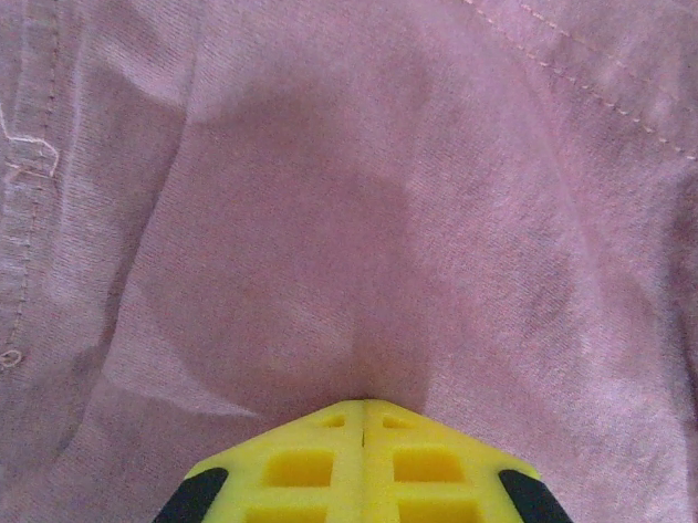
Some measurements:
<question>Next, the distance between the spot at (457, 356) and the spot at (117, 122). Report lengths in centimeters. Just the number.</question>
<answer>8.2</answer>
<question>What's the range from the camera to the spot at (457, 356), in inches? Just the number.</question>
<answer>3.7</answer>
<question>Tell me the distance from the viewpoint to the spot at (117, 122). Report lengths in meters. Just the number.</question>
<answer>0.082</answer>
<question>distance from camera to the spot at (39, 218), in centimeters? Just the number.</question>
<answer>8.4</answer>
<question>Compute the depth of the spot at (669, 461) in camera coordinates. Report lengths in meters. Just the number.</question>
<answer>0.100</answer>
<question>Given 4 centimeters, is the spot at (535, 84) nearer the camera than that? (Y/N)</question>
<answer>N.</answer>
